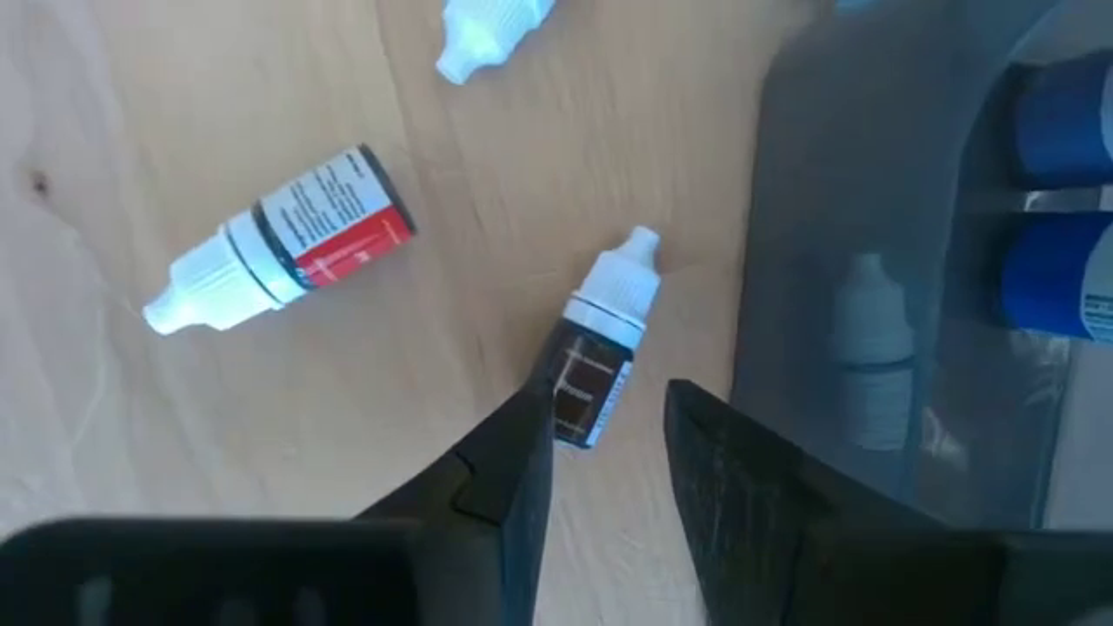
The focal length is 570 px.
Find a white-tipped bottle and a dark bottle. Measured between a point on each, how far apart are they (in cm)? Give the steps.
White-tipped bottle: at (493, 33), depth ≈ 10.6 cm
Dark bottle: at (585, 362), depth ≈ 11.6 cm
Gap in the image plane ≈ 6.5 cm
Depth gap = 11.6 − 10.6 = 1.0 cm
Total distance = √(gap in the image plane² + depth gap²) = √(6.5² + 1.0²) = 6.6 cm
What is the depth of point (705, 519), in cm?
8.0
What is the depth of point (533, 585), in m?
0.080
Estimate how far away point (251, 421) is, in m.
0.115
